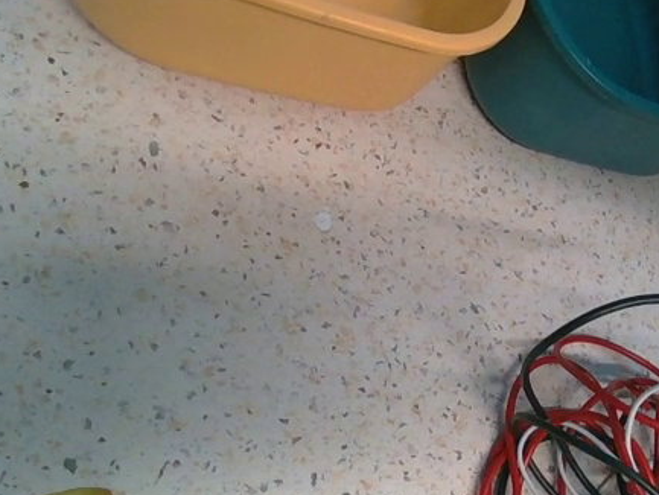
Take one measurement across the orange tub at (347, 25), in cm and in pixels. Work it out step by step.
Real size ≈ 14.0 cm
Edges: (95, 25), (513, 25)
Size in the image = 513 - 95 = 418 px
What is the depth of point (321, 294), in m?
0.218
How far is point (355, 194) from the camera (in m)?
0.237
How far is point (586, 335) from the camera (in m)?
0.273
